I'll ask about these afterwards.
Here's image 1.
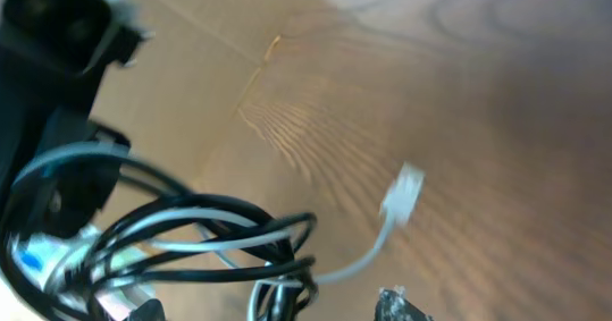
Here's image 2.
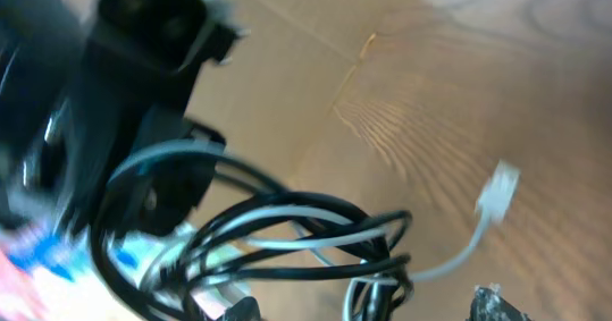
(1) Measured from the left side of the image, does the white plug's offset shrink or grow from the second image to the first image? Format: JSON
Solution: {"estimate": "shrink"}
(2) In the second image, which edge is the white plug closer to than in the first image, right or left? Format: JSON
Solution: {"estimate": "right"}
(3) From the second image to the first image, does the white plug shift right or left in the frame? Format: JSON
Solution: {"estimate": "left"}
